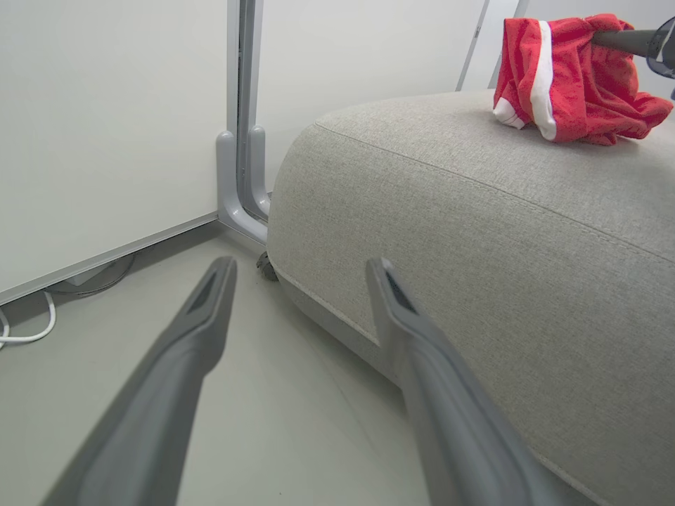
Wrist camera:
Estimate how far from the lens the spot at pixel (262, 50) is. Somewhere near 60.9 cm.
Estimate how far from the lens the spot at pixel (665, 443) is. Somewhere near 26.4 cm.
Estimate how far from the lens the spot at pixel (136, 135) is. Somewhere near 49.4 cm.
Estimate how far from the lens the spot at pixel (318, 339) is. Somewhere near 57.9 cm.
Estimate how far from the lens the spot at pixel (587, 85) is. Somewhere near 34.2 cm.
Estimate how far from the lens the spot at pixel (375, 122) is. Somewhere near 40.2 cm.
